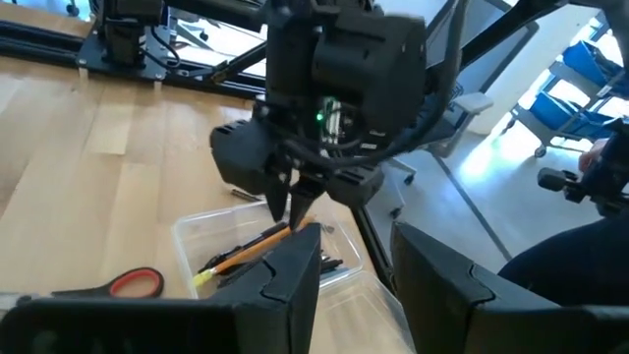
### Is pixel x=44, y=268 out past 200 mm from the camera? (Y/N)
Y

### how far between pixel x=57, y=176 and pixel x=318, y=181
The distance is about 320 mm.

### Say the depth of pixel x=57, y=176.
It's 374 mm away.

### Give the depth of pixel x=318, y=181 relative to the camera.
Pixel x=318, y=181 sits about 296 mm away.

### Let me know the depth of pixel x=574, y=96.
About 3401 mm.

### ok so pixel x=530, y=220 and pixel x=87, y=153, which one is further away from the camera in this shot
It would be pixel x=530, y=220.

